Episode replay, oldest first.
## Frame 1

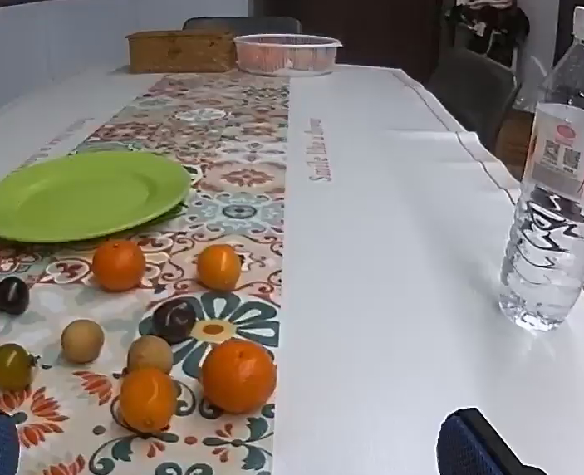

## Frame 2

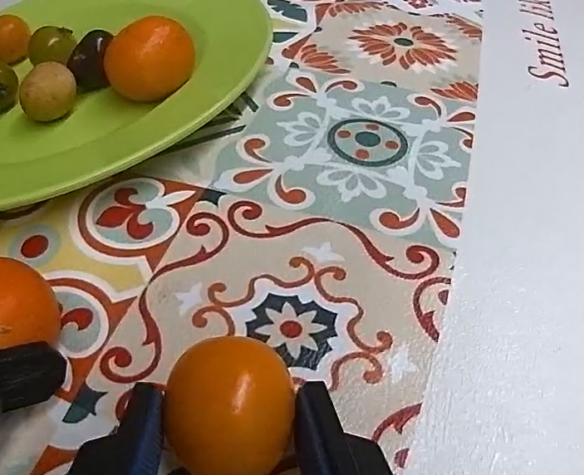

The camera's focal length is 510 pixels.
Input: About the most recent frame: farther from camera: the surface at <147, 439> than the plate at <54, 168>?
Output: No.
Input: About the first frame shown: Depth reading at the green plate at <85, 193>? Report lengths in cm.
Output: Depth: 50.4 cm.
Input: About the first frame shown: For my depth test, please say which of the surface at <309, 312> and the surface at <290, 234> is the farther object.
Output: The surface at <290, 234>.
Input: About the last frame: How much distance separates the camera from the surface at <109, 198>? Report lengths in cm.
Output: Somewhere near 18.4 cm.
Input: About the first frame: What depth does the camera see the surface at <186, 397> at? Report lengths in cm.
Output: 27.3 cm.
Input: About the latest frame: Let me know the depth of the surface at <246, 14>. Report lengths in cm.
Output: Maybe 24.2 cm.
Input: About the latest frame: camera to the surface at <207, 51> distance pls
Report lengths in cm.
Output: 22.9 cm.
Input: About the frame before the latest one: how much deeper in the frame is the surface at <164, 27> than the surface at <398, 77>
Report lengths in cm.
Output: Something like 79.6 cm.
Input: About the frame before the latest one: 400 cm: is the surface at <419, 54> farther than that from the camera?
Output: No.
